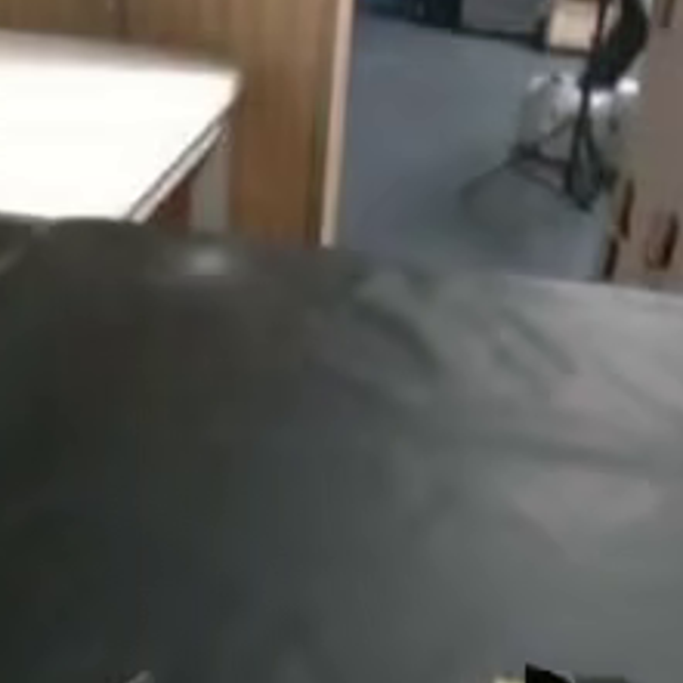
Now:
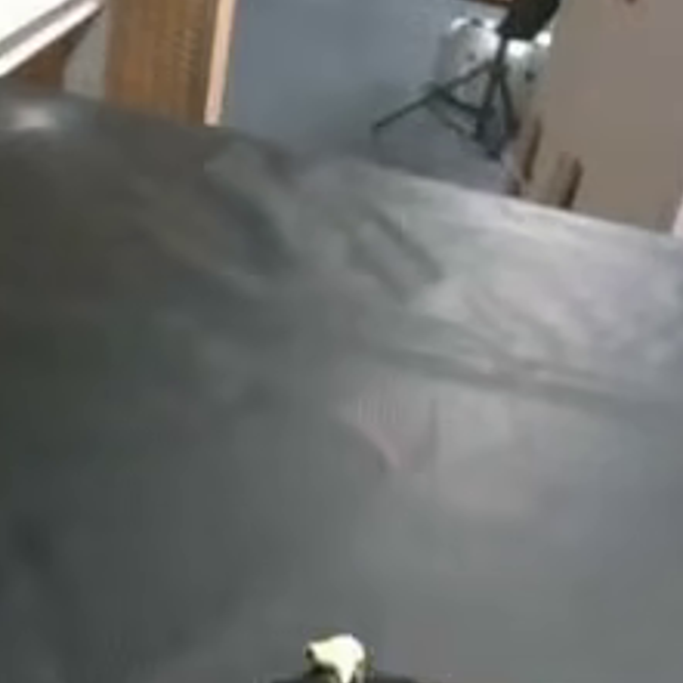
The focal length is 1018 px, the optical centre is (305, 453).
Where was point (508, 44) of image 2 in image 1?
[590, 97]
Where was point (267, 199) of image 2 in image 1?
[414, 314]
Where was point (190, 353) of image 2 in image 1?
[378, 465]
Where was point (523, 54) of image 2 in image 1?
[605, 104]
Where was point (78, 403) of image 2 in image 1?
[298, 517]
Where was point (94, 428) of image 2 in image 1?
[315, 537]
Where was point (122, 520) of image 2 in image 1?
[353, 613]
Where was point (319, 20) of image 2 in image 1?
[400, 95]
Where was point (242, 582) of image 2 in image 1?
[458, 657]
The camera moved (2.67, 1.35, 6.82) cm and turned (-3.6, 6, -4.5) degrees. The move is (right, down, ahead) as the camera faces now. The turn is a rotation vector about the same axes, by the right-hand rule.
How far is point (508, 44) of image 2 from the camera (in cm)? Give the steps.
Same point in image 1: (590, 97)
Lens distortion: small
With the camera's turn undone = (590, 97) rotated by (3.6, -6, 4.5) degrees = (512, 53)
Parallax in y = 53 − 44 = 9 px, too small to triangulate
Estimated depth ≈ 362.2 cm
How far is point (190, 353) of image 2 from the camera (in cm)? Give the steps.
Same point in image 1: (378, 465)
Lens distortion: small
With the camera's turn undone = (378, 465) rotated by (3.6, -6, 4.5) degrees = (273, 403)
Parallax in x = 273 − 190 = 83 px
Pixels from centre = 273 − 305 = -32 px
Depth = (focal length × move right − pixels from centre × move ahead) / parallax = (1018 × 2.67 − (-32) × 6.82) / 83 = (2718.06 − (-218.24)) / 83 = 2936.3 / 83 = 35.4 cm
